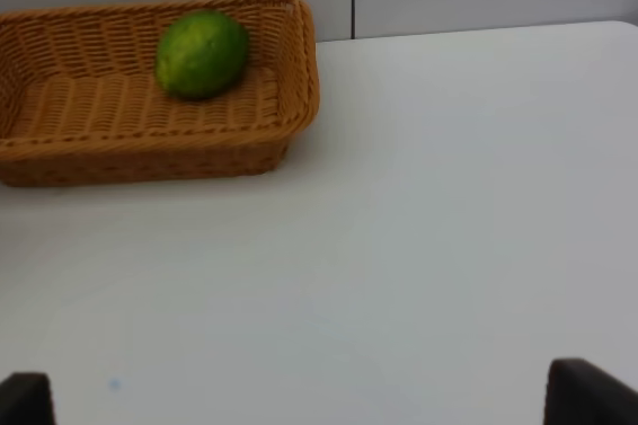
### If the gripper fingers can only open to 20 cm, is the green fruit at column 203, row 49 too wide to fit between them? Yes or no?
No

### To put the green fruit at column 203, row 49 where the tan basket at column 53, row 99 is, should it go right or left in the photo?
Left

